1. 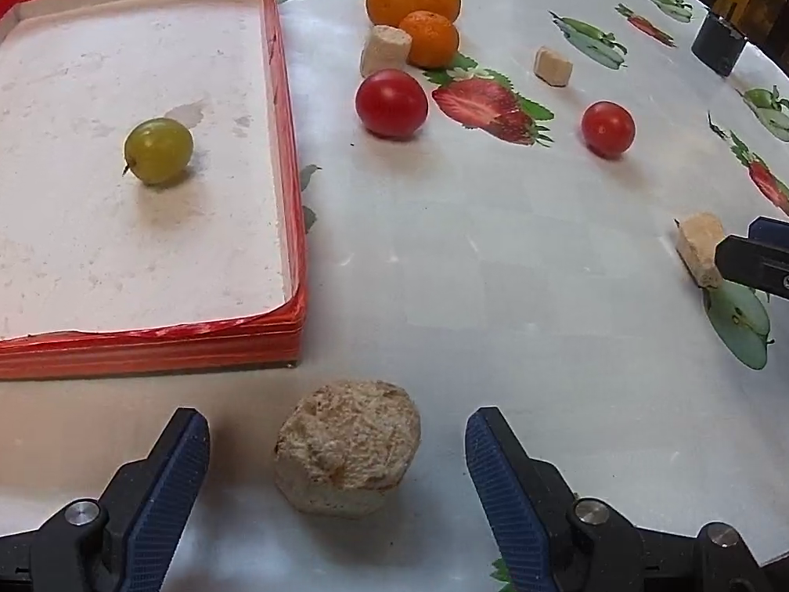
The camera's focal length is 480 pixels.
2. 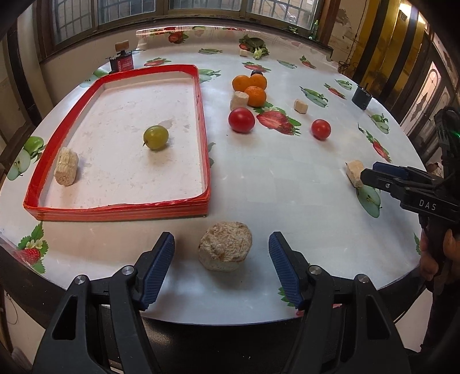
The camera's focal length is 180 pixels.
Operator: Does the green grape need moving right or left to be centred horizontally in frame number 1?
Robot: right
